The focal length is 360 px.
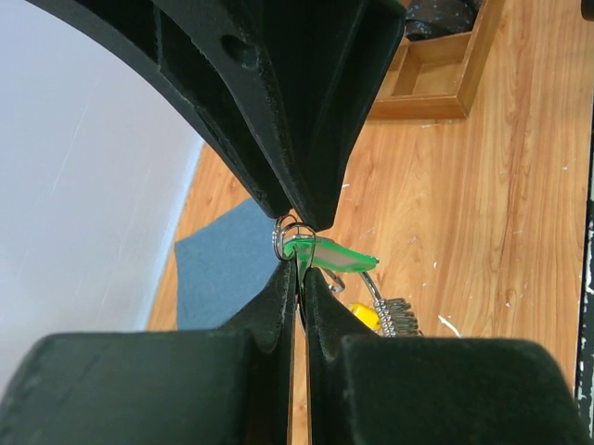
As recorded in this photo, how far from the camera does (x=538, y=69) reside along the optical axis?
1.372ft

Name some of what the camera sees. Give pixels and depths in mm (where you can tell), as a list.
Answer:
- thin silver keyring (282, 237)
- green-tagged key (330, 253): 155 mm

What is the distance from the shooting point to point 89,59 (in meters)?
0.673

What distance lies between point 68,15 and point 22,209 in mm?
663

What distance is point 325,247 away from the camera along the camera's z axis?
0.496ft

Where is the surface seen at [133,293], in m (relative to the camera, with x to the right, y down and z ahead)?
(-0.355, 0.141, 0.754)

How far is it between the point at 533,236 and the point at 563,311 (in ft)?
0.254

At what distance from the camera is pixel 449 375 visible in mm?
31

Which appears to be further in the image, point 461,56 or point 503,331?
point 461,56

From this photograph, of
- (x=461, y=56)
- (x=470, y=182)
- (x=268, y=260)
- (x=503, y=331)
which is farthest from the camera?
(x=268, y=260)

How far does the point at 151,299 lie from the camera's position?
767mm

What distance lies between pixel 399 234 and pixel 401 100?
17.3cm

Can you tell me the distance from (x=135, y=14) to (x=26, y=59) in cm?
69.8

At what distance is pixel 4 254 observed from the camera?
59.1 cm

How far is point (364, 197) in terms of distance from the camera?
0.513 metres

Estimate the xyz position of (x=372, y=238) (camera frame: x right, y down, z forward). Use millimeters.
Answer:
(93, 17, 484)

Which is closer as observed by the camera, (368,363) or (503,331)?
(368,363)

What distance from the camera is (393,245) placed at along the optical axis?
462 millimetres
